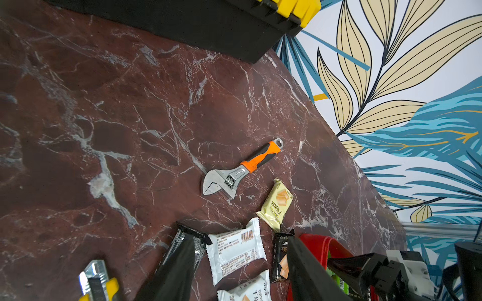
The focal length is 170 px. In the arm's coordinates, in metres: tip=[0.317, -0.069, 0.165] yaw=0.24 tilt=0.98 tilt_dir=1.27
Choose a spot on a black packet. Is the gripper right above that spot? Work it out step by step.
Black packet: at (280, 250)
Where the gripper would land: (165, 226)
Error right in the picture ≈ 0.179 m
Error up in the picture ≈ -0.042 m
Picture right, in the arm's axes = (cos(yaw), sin(yaw)) = (cos(0.24), sin(0.24)) = (0.971, 0.238)
Picture up, in the arm's axes = (-sin(yaw), cos(yaw)) = (-0.238, 0.971)
Move = error right × picture right + error up × picture up = 0.179 × (0.971, 0.238) + (-0.042) × (-0.238, 0.971) = (0.184, 0.002) m
Target = tip + move = (0.317, -0.069) + (0.184, 0.002) = (0.501, -0.067) m
Distance to move = √(0.184² + 0.002²) = 0.184 m
Lined up (within 0.02 m)? 0.184 ≥ 0.02, so no
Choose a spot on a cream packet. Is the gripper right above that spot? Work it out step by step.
Cream packet: at (277, 204)
Where the gripper would land: (165, 226)
Error right in the picture ≈ 0.181 m
Error up in the picture ≈ 0.027 m
Picture right, in the arm's axes = (cos(yaw), sin(yaw)) = (cos(0.24), sin(0.24)) = (0.971, 0.238)
Picture up, in the arm's axes = (-sin(yaw), cos(yaw)) = (-0.238, 0.971)
Move = error right × picture right + error up × picture up = 0.181 × (0.971, 0.238) + 0.027 × (-0.238, 0.971) = (0.169, 0.069) m
Target = tip + move = (0.317, -0.069) + (0.169, 0.069) = (0.486, 0.000) m
Distance to move = √(0.169² + 0.069²) = 0.183 m
Lined up (within 0.02 m)? 0.183 ≥ 0.02, so no
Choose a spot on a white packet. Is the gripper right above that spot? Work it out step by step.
White packet: at (236, 248)
Where the gripper would land: (165, 226)
Error right in the picture ≈ 0.095 m
Error up in the picture ≈ -0.031 m
Picture right, in the arm's axes = (cos(yaw), sin(yaw)) = (cos(0.24), sin(0.24)) = (0.971, 0.238)
Picture up, in the arm's axes = (-sin(yaw), cos(yaw)) = (-0.238, 0.971)
Move = error right × picture right + error up × picture up = 0.095 × (0.971, 0.238) + (-0.031) × (-0.238, 0.971) = (0.100, -0.007) m
Target = tip + move = (0.317, -0.069) + (0.100, -0.007) = (0.417, -0.076) m
Distance to move = √(0.100² + (-0.007)²) = 0.100 m
Lined up (within 0.02 m)? 0.100 ≥ 0.02, so no
